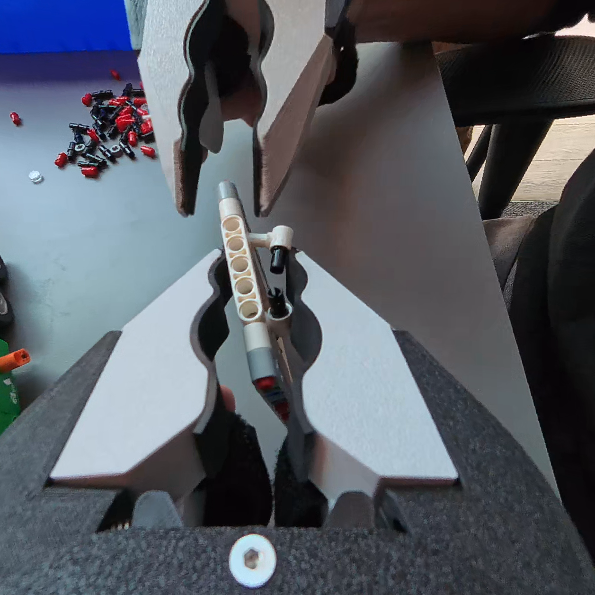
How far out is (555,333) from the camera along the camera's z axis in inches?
10.98

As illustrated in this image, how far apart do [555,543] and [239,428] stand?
0.093m

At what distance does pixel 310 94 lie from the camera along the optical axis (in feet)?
0.444

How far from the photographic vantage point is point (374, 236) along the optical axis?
0.230 meters

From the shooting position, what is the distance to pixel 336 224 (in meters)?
0.234

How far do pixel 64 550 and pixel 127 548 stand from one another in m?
0.011

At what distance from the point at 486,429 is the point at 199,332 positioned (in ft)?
0.213

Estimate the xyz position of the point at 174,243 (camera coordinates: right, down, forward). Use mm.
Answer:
(-77, -33, 226)

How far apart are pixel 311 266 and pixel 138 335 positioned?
0.190 ft

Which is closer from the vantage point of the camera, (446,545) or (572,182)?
(446,545)

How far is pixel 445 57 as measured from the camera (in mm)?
342

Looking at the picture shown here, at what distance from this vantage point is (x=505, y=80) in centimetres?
33.1

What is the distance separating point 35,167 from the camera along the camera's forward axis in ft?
0.848

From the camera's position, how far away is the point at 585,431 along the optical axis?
0.250 meters

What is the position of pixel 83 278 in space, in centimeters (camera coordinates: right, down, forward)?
(-12.8, -1.2, 21.4)

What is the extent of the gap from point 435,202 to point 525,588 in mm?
218

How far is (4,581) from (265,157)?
4.88 inches

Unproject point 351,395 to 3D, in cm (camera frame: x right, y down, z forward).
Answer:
(1.0, 2.0, 8.0)

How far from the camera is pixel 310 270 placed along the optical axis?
123 mm

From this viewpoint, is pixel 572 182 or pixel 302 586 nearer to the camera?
pixel 302 586
